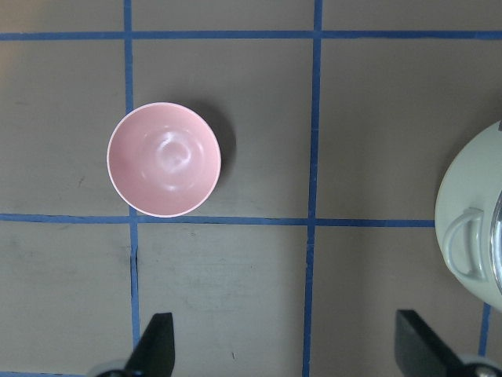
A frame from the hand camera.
Question: Estimate the left/right move needed to align the gripper with the small pink bowl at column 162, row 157.
a. 13.2 cm to the left b. 13.2 cm to the right
Answer: a.

Question: How much more forward travel do the fingers need to be level with the small pink bowl?
a. 65.6 cm b. 32.0 cm c. 276.4 cm d. 134.7 cm
Answer: b.

